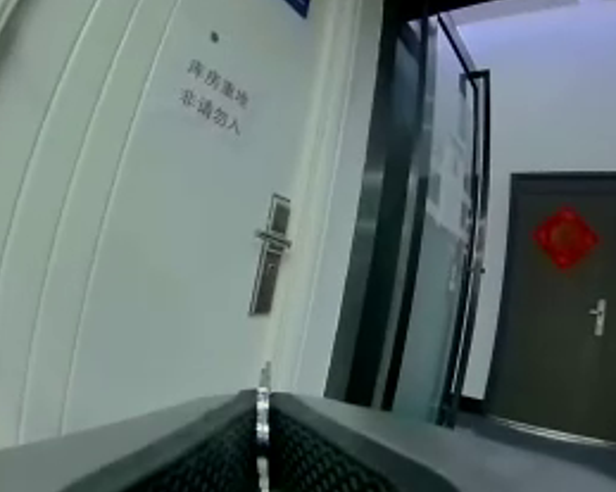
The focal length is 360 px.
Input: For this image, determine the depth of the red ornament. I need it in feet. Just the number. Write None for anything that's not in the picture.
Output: 9.6
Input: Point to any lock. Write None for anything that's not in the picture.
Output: (274, 253)
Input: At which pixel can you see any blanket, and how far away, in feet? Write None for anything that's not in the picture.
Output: None
